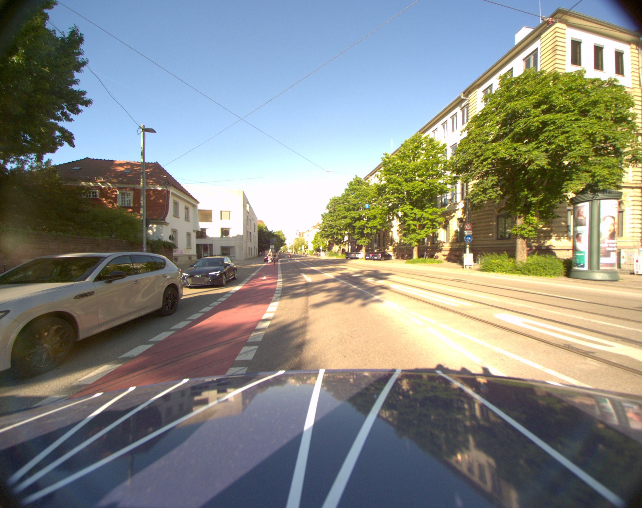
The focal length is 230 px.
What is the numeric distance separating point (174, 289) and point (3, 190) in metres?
10.8

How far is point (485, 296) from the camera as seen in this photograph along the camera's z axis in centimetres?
793

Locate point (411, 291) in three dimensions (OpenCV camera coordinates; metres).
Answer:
(3.68, 1.53, 9.13)

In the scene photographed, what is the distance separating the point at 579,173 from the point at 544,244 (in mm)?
7322

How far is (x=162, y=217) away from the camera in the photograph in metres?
20.9

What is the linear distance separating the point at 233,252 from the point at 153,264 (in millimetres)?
41019

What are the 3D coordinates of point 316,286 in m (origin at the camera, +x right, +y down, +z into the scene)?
(-0.21, 1.56, 10.91)

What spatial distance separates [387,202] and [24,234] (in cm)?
2508

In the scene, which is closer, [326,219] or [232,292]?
[232,292]

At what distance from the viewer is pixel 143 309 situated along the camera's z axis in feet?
16.4

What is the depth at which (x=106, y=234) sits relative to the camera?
1446 cm

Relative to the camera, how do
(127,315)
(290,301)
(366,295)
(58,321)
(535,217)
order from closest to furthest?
(58,321), (127,315), (290,301), (366,295), (535,217)

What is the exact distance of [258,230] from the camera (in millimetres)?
71601

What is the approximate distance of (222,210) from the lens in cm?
4381

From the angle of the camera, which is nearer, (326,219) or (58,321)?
(58,321)

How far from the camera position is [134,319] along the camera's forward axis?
471 centimetres

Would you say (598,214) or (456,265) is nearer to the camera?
(598,214)

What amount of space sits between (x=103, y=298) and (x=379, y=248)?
4765cm

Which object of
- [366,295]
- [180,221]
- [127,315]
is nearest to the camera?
[127,315]

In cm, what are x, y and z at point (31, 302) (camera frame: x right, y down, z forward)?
(-403, 67, 317)

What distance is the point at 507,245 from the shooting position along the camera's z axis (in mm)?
20856

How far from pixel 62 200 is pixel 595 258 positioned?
2769cm

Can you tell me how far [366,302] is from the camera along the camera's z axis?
7376 millimetres
